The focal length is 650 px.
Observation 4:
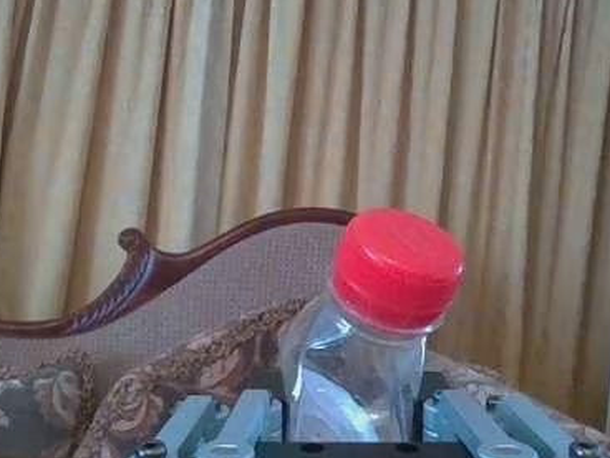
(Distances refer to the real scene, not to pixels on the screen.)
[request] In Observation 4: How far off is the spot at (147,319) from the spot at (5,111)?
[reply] 0.94 m.
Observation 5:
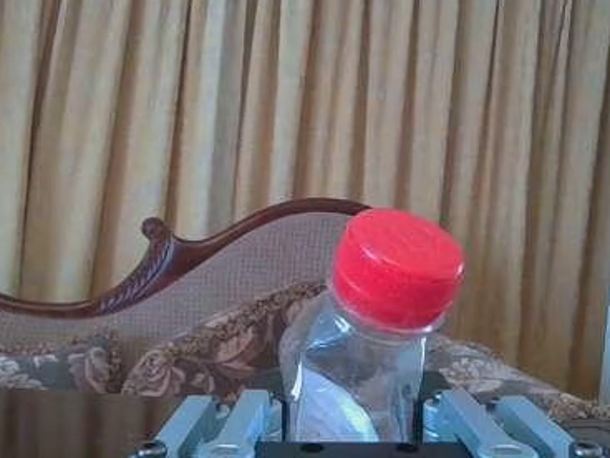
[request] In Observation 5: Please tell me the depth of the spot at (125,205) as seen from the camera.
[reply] 2.34 m.
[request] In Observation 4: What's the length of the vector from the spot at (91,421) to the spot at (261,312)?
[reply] 0.46 m.
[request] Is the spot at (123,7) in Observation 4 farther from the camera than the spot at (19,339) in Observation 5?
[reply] Yep.
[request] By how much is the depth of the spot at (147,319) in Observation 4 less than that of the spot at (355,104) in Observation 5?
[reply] 0.83 m.
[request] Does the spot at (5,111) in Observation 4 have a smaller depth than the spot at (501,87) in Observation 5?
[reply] Yep.
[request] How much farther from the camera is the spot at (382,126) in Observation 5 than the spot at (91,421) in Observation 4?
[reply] 1.03 m.
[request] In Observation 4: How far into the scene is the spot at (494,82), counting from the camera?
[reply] 2.47 m.
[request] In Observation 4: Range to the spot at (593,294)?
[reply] 2.54 m.
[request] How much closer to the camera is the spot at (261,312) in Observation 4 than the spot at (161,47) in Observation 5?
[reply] 0.84 m.
